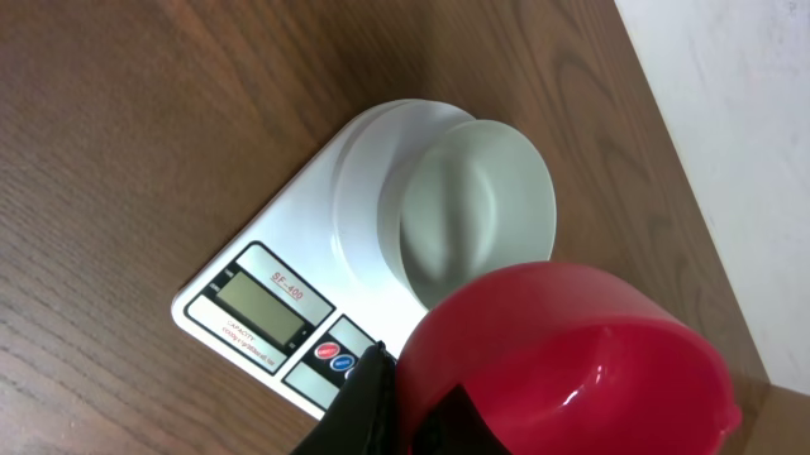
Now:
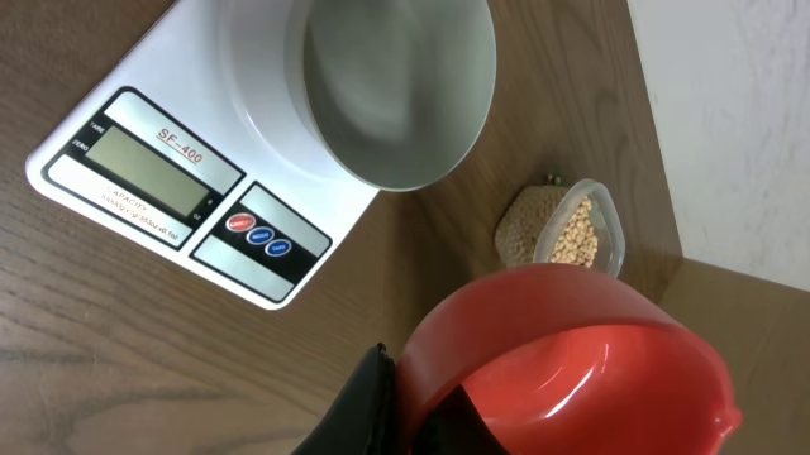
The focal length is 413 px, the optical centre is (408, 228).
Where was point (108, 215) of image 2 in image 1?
[223, 344]
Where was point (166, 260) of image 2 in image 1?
[261, 384]
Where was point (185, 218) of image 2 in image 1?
[282, 346]
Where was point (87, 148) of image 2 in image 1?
[219, 289]
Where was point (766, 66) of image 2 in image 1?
out of view
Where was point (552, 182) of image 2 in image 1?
hidden
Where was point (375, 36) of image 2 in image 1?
[450, 191]
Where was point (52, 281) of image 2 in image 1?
[169, 400]
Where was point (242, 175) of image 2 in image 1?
[333, 309]
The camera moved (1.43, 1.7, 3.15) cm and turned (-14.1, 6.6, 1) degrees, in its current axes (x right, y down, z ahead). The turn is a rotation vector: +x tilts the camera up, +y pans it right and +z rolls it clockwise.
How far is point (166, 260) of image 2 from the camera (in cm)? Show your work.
In image 1: (261, 384)
Lens distortion: small
Without the rotation = (261, 384) rotated by (14.1, -6.6, -1) degrees = (218, 283)
Parallax in x = 218 − 166 = 52 px
Pixels from centre = 218 − 408 = -190 px
Depth = (focal length × move right − pixels from centre × move ahead) ÷ parallax = (413 × 1.43 − (-190) × 3.15) ÷ 52 = (590.59 − (-598.5)) ÷ 52 = 1189.09 ÷ 52 = 22.9 cm
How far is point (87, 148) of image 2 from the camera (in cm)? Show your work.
In image 1: (219, 289)
Lens distortion: small
Without the rotation = (219, 289) rotated by (14.1, -6.6, -1) degrees = (160, 191)
Parallax in x = 160 − 87 = 73 px
Pixels from centre = 160 − 408 = -248 px
Depth = (focal length × move right − pixels from centre × move ahead) ÷ parallax = (413 × 1.43 − (-248) × 3.15) ÷ 73 = (590.59 − (-781.2)) ÷ 73 = 1371.79 ÷ 73 = 18.8 cm
